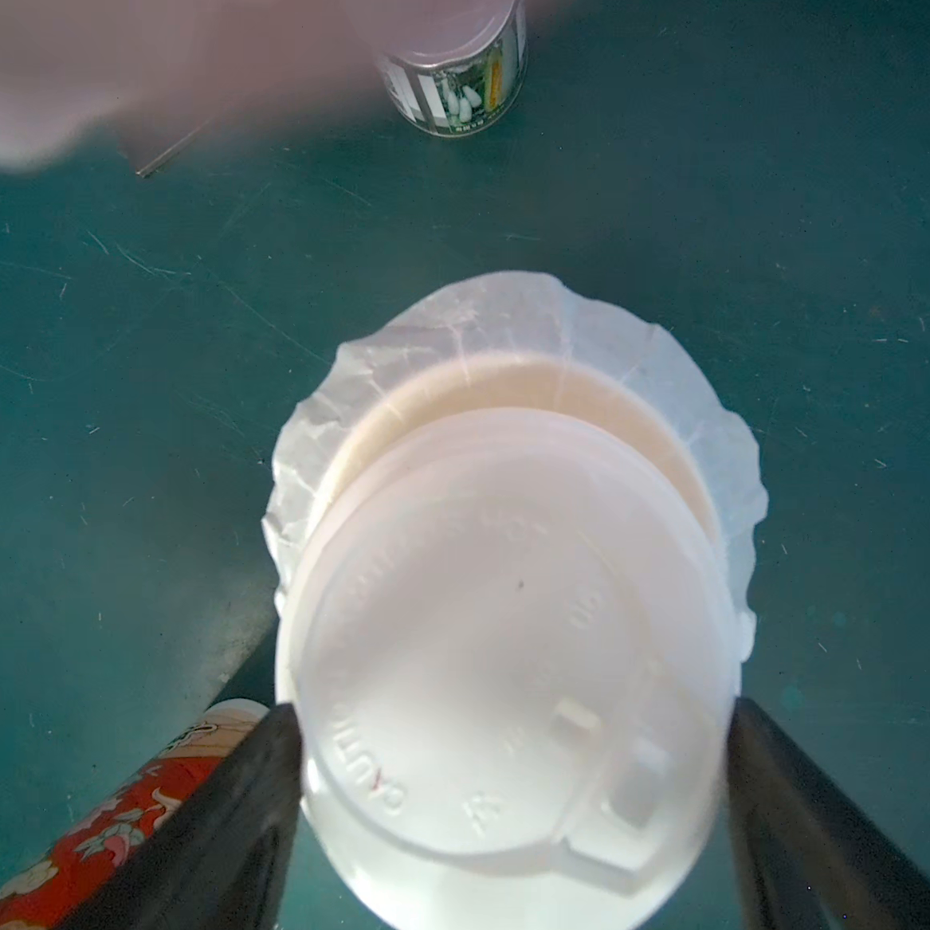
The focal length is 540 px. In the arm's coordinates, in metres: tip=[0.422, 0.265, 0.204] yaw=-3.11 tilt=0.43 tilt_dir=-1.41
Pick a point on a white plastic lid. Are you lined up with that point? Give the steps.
White plastic lid: at (512, 635)
Going straight down, the gripper lands at: (501, 751)
Gap right in the image ≈ 0.002 m
Gap up in the image ≈ 0.021 m
Image right, in the arm's axes = (cos(yaw), sin(yaw)) = (cos(-3.11), sin(-3.11)) = (-1.000, -0.032)
Image up, in the arm's axes = (-sin(yaw), cos(yaw)) = (0.032, -1.000)
Move = gap right × image right + gap up × image up = 0.002 × (-1.000, -0.032) + 0.021 × (0.032, -1.000) = (-0.001, -0.021) m
Goal = tip + move = (0.422, 0.265) + (-0.001, -0.021) = (0.421, 0.244) m
Distance to move = √((-0.001)² + (-0.021)²) = 0.021 m
Lined up (within 0.02 m)? 0.021 ≥ 0.02, so no
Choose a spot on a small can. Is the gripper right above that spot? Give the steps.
Small can: at (453, 71)
Going straight down, the gripper lands at: (501, 751)
Gap right in the image ≈ -0.029 m
Gap up in the image ≈ 0.191 m
Image right, in the arm's axes = (cos(yaw), sin(yaw)) = (cos(-3.11), sin(-3.11)) = (-1.000, -0.032)
Image up, in the arm's axes = (-sin(yaw), cos(yaw)) = (0.032, -1.000)
Move = gap right × image right + gap up × image up = -0.029 × (-1.000, -0.032) + 0.191 × (0.032, -1.000) = (0.035, -0.190) m
Goal = tip + move = (0.422, 0.265) + (0.035, -0.190) = (0.457, 0.075) m
Distance to move = √(0.035² + (-0.190)²) = 0.193 m
Lined up (within 0.02 m)? 0.193 ≥ 0.02, so no
